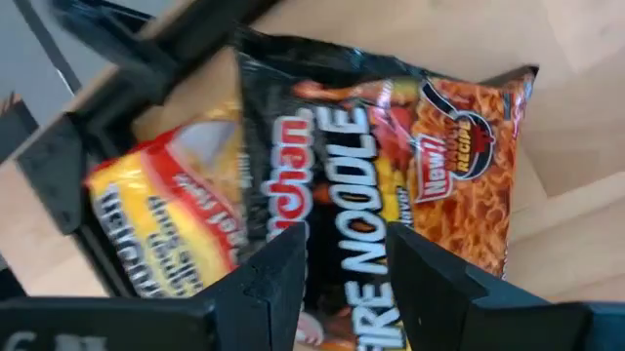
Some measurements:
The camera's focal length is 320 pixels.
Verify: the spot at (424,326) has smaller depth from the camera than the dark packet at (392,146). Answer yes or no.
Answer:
Yes
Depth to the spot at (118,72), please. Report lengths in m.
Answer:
0.164 m
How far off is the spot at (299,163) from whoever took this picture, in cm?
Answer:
11.8 cm
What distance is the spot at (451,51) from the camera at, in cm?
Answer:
14.2 cm
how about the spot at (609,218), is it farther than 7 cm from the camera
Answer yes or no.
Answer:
Yes
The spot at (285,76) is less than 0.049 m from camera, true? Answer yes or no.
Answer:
No
